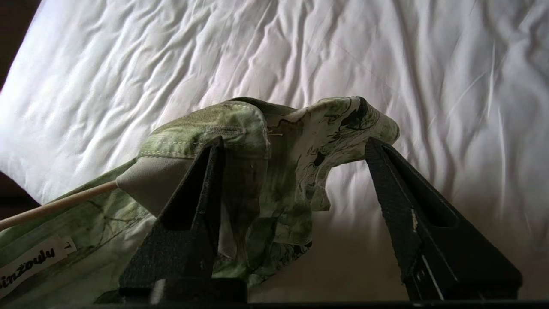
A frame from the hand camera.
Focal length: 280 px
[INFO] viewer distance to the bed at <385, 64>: 43.3 cm
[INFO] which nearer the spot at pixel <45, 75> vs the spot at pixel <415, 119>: The spot at pixel <415, 119>
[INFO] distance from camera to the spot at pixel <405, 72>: 42.3 cm
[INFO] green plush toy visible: Nope
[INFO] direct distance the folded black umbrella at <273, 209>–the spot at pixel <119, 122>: No folded black umbrella visible
